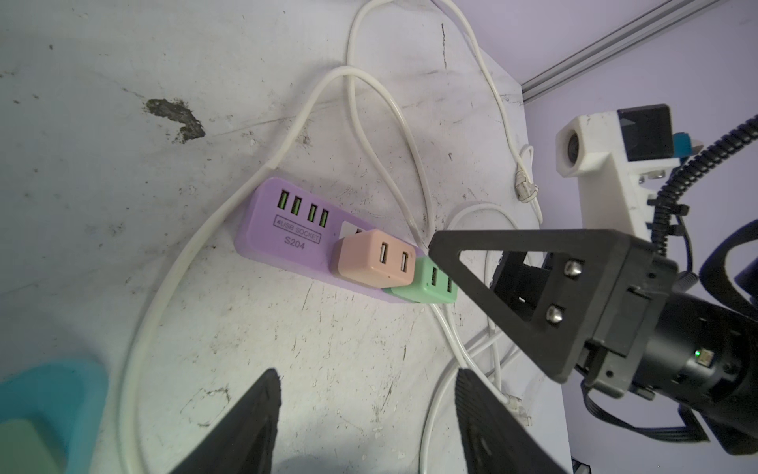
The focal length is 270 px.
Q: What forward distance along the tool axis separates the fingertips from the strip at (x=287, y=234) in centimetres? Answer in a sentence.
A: The forward offset of the strip at (x=287, y=234) from the gripper's fingertips along the gripper's axis is 9.7 centimetres.
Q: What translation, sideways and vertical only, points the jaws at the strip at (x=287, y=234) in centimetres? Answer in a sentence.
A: Along its own axes, the gripper should go toward the strip at (x=287, y=234) by 5.5 centimetres left and 0.8 centimetres up.
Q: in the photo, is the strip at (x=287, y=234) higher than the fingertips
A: Yes.
